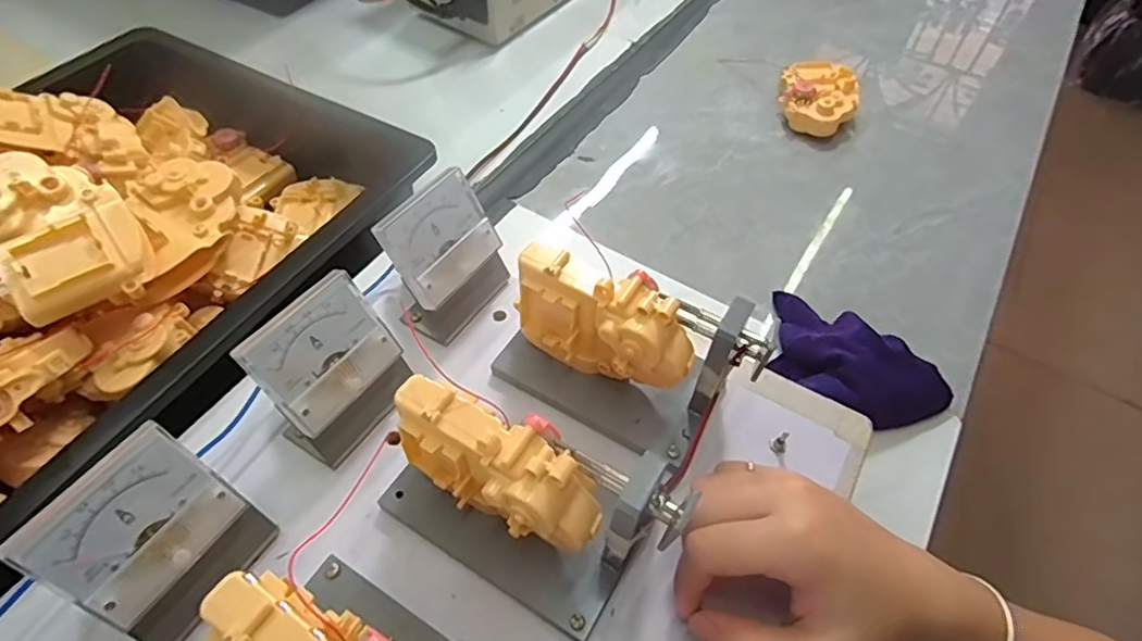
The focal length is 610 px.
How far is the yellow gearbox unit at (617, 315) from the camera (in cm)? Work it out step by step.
Endpoints: (519, 290), (694, 356)
Actual span ≈ 9.7 cm
Apparent span = sqrt((694 - 519)^2 + (356 - 290)^2) = 187 px
Distance from the camera = focal length * actual span / apparent span = 610 * 9.7 / 187 = 31.6 cm
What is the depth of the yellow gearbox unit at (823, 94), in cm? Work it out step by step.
Endpoints: (778, 99), (860, 99)
Actual span ≈ 8.3 cm
Apparent span = 860 - 778 = 82 px
Distance from the camera = focal length * actual span / apparent span = 610 * 8.3 / 82 = 61.7 cm
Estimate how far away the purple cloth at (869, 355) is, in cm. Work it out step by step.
Endpoints: (771, 301), (951, 403)
Actual span ≈ 14.6 cm
Apparent span = sqrt((951 - 771)^2 + (403 - 301)^2) = 207 px
Distance from the camera = focal length * actual span / apparent span = 610 * 14.6 / 207 = 43.0 cm
